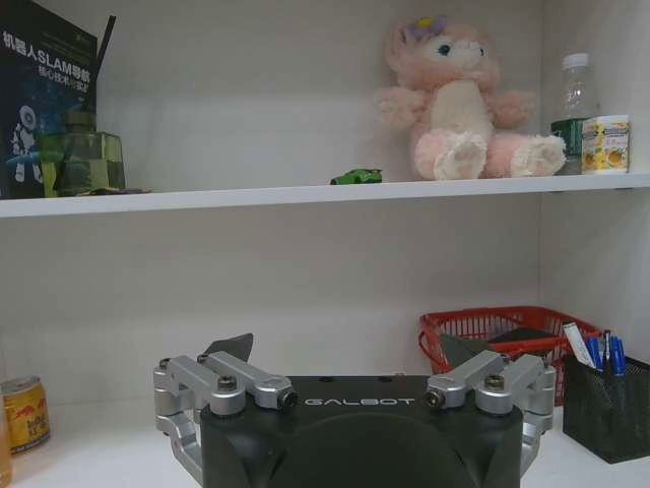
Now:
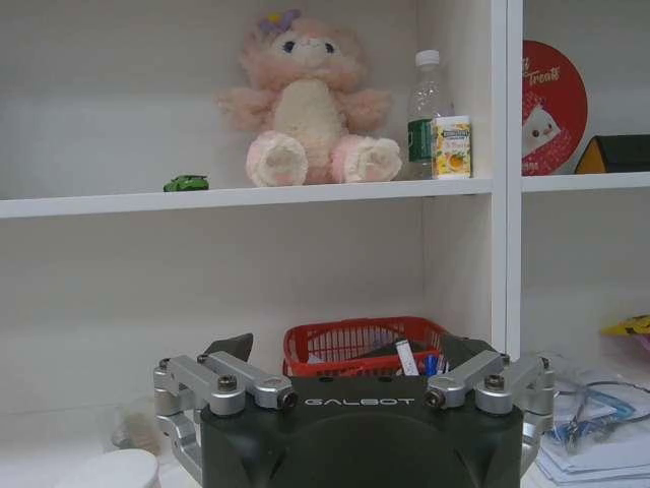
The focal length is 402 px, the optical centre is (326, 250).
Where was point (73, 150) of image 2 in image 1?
[223, 146]
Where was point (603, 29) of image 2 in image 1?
out of view
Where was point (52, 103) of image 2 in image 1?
[205, 101]
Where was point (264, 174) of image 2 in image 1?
[449, 168]
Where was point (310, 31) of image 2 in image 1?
[465, 35]
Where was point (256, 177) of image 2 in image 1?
[439, 171]
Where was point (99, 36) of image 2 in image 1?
[251, 38]
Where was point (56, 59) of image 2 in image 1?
[211, 60]
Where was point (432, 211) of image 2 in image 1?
[556, 206]
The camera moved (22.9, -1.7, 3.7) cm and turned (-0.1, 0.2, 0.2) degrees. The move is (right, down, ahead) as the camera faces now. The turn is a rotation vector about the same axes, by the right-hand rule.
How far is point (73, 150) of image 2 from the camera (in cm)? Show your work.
In image 1: (223, 146)
Lens distortion: small
Without the rotation = (223, 146) rotated by (0.1, -0.2, -0.2) degrees = (221, 146)
Disparity in x = 221 - 73 = 148 px
Pixels from centre = 221 - 326 = -105 px
Depth = (focal length * move right - pixels from centre * move ahead) / disparity = (402 * 22.9 - (-105) * 3.7) / 148 = (9205.8 - (-388.5)) / 148 = 9594.3 / 148 = 64.8 cm
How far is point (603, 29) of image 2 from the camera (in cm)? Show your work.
In image 1: out of view, so can't triangulate
Estimated depth ~ 71.3 cm
